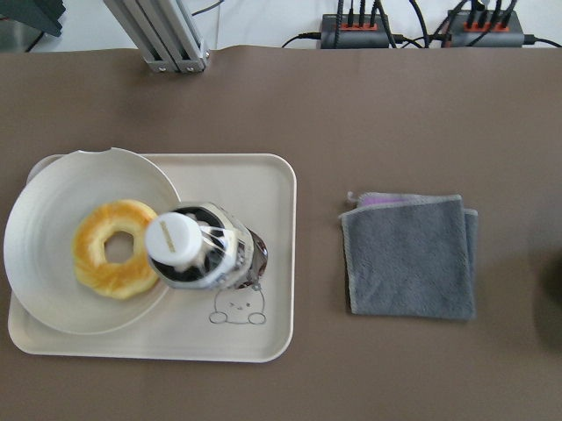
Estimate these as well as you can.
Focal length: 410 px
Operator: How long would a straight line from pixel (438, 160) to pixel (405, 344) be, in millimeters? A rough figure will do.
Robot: Approx. 198mm
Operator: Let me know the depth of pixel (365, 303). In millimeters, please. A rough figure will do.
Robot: Approx. 412mm
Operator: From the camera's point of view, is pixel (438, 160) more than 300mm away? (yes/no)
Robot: Yes
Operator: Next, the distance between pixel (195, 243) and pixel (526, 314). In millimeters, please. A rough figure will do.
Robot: Approx. 346mm
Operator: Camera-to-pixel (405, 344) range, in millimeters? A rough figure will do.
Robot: Approx. 414mm
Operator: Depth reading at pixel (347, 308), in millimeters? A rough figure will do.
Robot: Approx. 424mm
